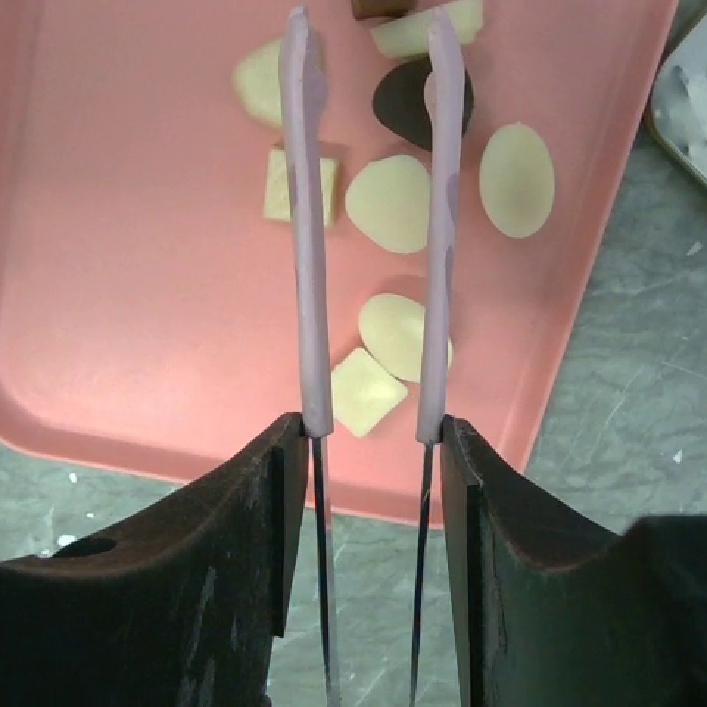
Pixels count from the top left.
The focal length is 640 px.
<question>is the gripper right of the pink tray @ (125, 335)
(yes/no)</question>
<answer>Yes</answer>
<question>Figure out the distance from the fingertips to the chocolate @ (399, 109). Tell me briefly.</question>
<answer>12.7 cm away.</answer>
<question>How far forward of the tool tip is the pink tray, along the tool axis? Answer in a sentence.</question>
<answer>It's 7.9 cm.</answer>
